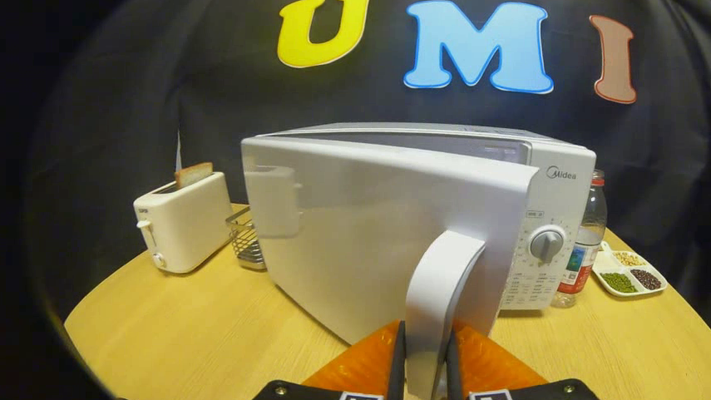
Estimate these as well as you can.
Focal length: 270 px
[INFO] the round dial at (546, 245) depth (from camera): 8.7 in
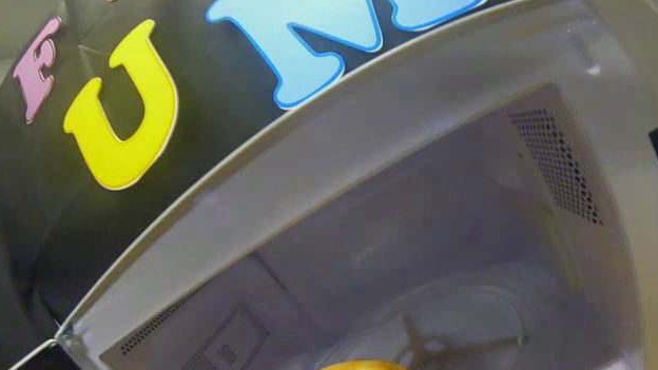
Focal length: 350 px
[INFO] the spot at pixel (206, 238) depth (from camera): 4.7 in
